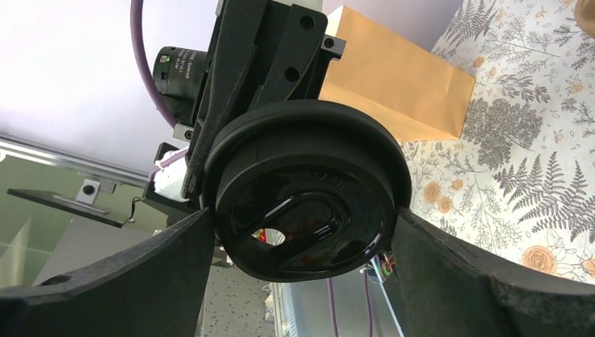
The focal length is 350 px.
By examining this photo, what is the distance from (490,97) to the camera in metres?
0.550

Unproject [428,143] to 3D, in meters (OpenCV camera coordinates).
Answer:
(0.249, -0.047, 0.653)

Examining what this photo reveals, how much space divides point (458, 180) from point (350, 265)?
0.472 metres

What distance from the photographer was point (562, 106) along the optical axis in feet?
1.439

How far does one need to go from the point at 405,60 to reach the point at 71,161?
2.474ft

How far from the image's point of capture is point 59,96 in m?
0.731

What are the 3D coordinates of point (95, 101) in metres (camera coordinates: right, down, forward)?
(-0.432, -0.142, 0.745)

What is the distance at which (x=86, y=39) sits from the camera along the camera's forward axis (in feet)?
2.184

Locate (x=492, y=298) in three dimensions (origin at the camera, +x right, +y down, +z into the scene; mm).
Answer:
(37, 24, 64)

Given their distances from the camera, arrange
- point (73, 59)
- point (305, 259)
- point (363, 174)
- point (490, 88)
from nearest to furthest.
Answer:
point (363, 174) < point (305, 259) < point (490, 88) < point (73, 59)

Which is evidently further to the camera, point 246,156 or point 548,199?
point 548,199

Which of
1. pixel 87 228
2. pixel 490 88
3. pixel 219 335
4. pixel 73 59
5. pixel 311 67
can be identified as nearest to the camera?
pixel 311 67

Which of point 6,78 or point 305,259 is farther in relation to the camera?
point 6,78

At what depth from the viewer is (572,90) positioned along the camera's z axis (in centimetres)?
43.2

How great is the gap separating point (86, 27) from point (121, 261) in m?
0.727

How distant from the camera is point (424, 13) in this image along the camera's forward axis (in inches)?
28.23

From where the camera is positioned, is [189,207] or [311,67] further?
[189,207]

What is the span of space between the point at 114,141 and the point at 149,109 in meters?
0.124

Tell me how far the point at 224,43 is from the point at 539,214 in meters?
0.438

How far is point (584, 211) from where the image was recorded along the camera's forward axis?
1.247 feet

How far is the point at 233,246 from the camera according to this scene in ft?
0.471

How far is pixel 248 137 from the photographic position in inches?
5.08

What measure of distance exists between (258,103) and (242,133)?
47 millimetres
